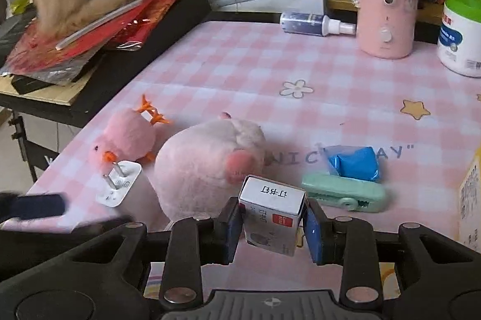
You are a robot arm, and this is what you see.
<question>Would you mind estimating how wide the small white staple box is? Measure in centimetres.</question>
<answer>2.4 cm</answer>
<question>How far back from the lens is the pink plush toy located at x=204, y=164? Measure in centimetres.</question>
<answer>19.6 cm</answer>
